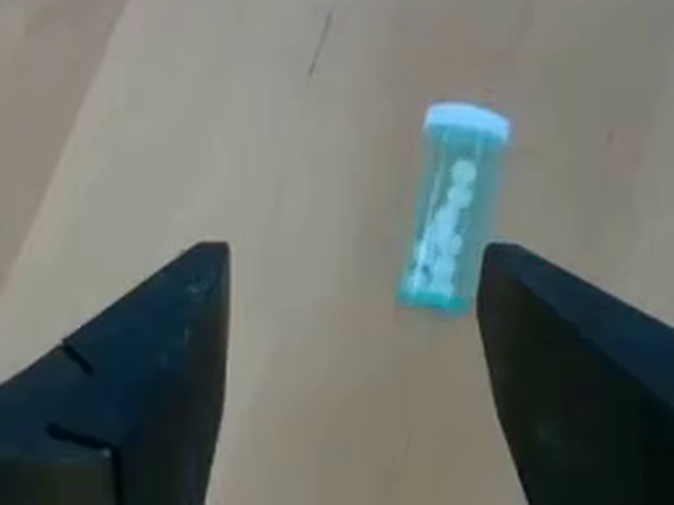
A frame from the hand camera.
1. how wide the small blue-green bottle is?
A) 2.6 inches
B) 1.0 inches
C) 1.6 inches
B
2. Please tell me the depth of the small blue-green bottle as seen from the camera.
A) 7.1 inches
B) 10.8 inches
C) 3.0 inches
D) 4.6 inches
B
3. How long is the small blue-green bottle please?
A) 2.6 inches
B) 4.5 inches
A
